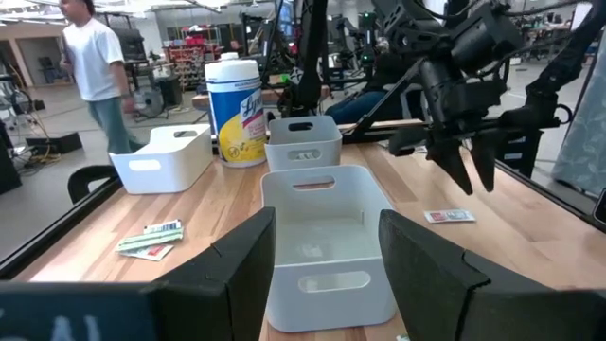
Tell me how far into the scene pixel 35,41 sits, measured from the camera. (Unit: cm) Round it. Format: JSON
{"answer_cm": 450}
Pixel 490,265 is how far from the camera in cm? Round it. Format: JSON
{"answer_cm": 7}
How far is pixel 541,213 from where the picture was taken in cm? Round it. Format: JSON
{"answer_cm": 43}
If you stretched a string from pixel 541,213 straight to pixel 35,41, how long would it be in cm? Round it. Format: JSON
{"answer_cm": 627}
Could you estimate how far pixel 507,32 is from the camera in cm? Round it. Format: JSON
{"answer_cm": 34}
How far is pixel 380,207 from where the picture was taken in cm? Round it. Format: JSON
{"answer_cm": 36}
I need to know if pixel 184,26 is closer than 180cm to the camera. Format: JSON
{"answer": false}
How far away does pixel 81,113 sit from the point where this was shot in cm? Round it. Format: JSON
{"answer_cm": 478}
